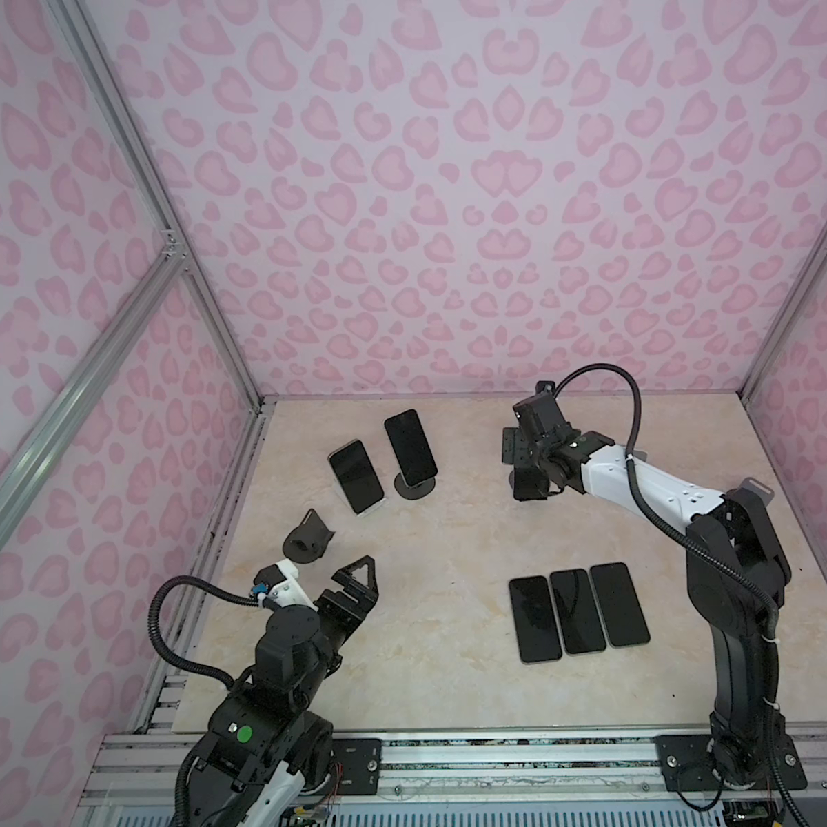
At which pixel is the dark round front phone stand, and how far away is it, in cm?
(307, 543), 92.2 cm
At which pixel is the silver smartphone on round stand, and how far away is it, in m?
(411, 449), 0.987 m
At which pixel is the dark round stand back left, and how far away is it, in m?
(415, 491), 1.049 m
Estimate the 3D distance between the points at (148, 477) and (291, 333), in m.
0.408
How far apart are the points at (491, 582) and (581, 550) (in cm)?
18.2
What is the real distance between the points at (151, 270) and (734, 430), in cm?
121.3
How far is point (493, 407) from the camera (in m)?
1.213
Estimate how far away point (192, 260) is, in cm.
95.8
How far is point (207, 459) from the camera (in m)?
1.075
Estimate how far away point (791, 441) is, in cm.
112.5
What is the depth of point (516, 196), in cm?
91.6
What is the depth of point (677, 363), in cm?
120.6
